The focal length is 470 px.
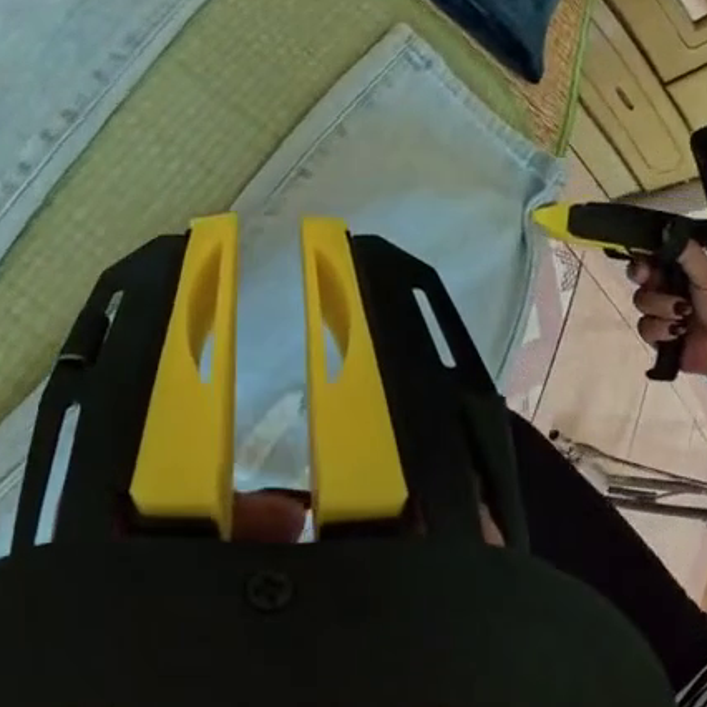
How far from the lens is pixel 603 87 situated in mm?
1154

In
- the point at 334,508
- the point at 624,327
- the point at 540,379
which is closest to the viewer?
the point at 334,508

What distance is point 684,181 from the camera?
1.304 meters

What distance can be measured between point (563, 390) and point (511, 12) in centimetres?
114.9

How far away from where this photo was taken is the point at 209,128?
244 mm

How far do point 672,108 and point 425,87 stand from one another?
127.9 cm

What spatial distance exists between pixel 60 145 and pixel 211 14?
0.138 meters

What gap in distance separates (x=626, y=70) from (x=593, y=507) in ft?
4.206

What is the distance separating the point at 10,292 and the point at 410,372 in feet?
0.688

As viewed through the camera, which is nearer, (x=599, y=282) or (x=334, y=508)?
(x=334, y=508)

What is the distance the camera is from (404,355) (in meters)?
0.089

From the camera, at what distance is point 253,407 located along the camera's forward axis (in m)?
0.250

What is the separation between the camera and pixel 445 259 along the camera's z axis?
0.321 metres

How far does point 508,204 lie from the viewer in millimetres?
358

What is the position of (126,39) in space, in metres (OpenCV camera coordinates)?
(-0.133, -0.184, 0.212)

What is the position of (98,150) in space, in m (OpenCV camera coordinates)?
(-0.138, -0.107, 0.211)

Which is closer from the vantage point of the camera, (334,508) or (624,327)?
(334,508)

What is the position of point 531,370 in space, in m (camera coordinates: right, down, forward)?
(0.470, 0.059, 1.215)

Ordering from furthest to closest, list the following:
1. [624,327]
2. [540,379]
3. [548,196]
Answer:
[624,327], [540,379], [548,196]

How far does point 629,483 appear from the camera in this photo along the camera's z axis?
4.227 ft

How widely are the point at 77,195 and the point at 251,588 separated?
0.753 ft

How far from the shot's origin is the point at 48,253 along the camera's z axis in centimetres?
20.1

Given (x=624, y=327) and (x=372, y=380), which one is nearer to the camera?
(x=372, y=380)
